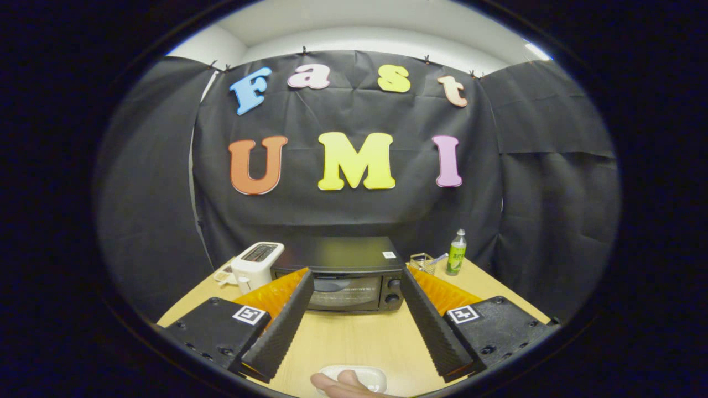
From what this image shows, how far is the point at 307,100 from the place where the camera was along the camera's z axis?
724 mm

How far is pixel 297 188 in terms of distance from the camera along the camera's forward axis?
28.84 inches

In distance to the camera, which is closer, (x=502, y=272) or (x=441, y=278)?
(x=441, y=278)

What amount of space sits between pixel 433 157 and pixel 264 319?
2.895 feet

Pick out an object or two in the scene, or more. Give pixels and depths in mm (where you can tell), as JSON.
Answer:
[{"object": "pale shallow dish", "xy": [362, 377]}, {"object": "black toaster oven", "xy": [345, 274], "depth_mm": 348}, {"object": "white toaster", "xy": [255, 265], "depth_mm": 391}, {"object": "small wire basket", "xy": [422, 262]}, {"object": "green bottle", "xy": [456, 255], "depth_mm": 533}]

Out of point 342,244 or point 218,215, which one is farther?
point 218,215

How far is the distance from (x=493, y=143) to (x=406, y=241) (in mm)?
841

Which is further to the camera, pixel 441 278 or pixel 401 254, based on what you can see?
pixel 401 254

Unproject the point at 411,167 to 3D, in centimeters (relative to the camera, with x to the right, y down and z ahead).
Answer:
(24.2, -20.0, 77.7)

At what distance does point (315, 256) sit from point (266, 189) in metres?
0.471

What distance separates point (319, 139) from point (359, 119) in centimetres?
21.8

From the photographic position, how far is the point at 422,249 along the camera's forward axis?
31.51 inches

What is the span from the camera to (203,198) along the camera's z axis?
26.27 inches

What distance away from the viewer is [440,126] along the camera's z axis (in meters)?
0.782

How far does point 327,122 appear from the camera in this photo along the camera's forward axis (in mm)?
749

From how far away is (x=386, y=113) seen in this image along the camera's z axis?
0.776 meters

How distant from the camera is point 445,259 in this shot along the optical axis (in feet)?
2.226

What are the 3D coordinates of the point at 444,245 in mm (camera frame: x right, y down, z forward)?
(434, 225, 813)
